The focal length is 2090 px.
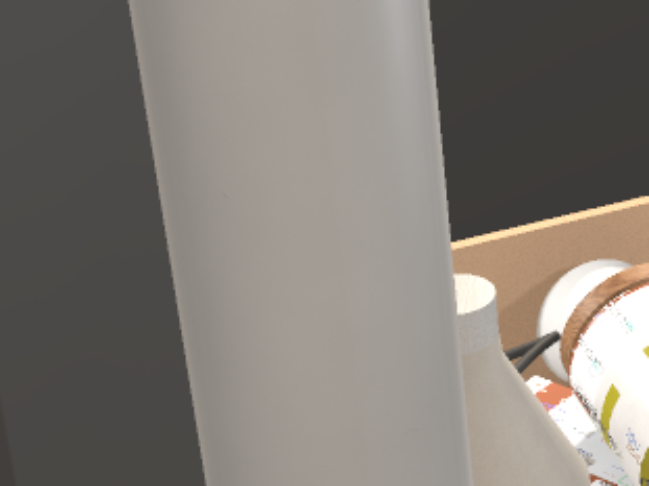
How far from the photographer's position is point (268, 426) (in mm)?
538

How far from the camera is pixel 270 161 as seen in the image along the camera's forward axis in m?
0.50

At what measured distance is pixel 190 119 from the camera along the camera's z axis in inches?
19.91

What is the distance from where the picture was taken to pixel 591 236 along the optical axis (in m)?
1.20
